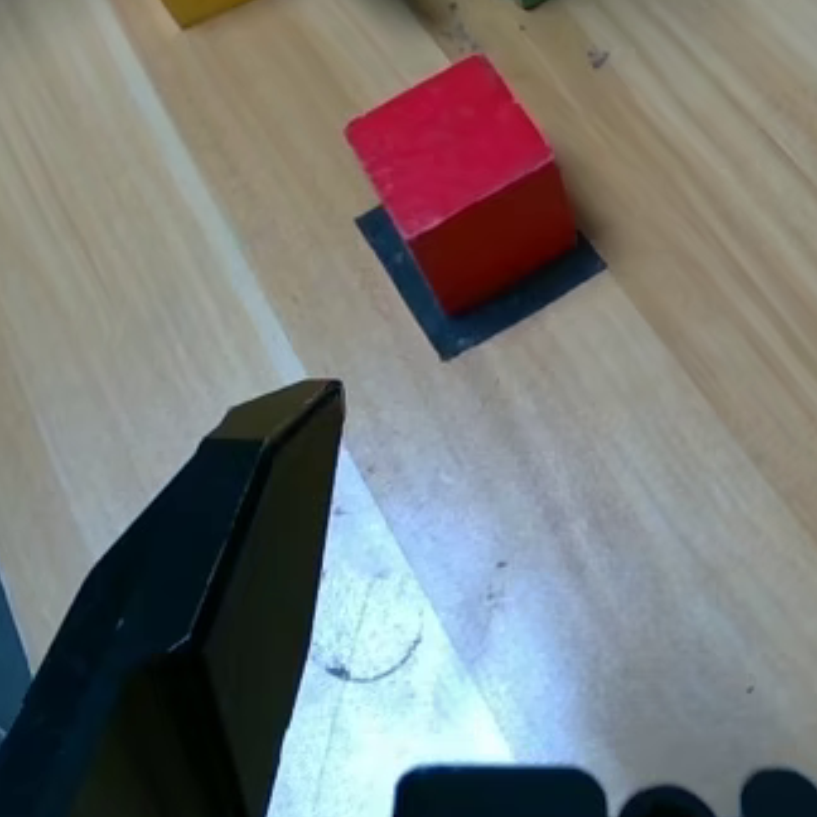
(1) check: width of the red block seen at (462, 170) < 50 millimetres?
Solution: yes
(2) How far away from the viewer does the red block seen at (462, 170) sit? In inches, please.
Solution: 9
